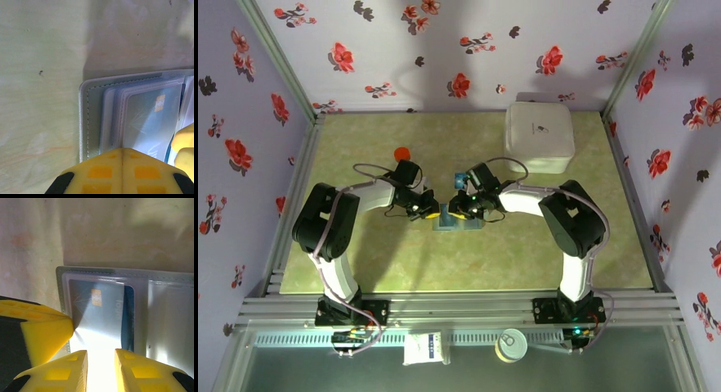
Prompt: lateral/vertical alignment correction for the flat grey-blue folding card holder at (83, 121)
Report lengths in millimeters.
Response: Left: 20 mm; up: 21 mm

